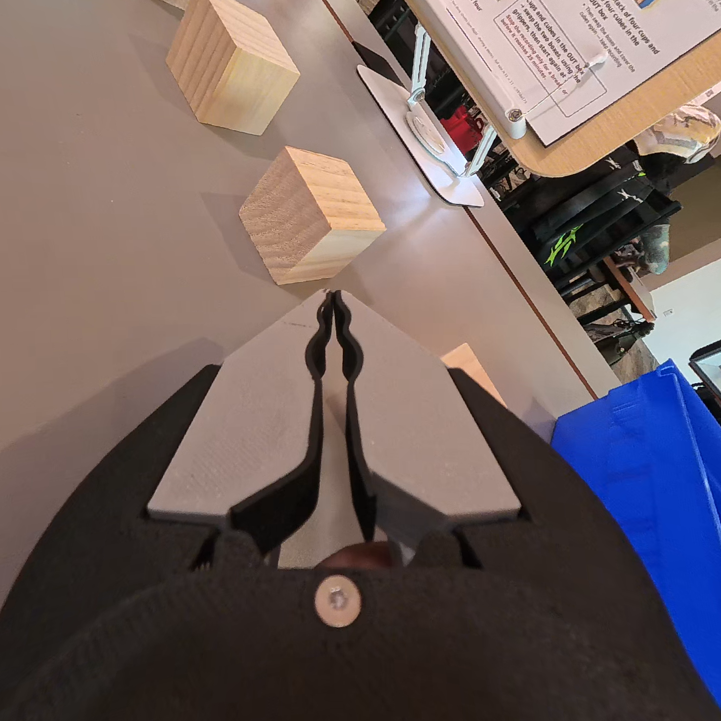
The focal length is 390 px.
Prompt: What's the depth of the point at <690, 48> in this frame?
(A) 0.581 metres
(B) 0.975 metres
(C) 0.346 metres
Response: C

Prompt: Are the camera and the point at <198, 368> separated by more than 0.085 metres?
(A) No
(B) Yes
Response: B

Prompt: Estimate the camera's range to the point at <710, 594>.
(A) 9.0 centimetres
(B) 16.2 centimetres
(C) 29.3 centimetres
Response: B

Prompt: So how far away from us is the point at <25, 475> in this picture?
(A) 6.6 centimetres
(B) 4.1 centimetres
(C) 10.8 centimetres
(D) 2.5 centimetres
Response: C

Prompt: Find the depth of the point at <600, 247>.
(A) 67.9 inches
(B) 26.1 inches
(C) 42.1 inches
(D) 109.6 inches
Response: A

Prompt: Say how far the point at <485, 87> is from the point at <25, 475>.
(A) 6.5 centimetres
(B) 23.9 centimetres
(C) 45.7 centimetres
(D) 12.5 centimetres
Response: C

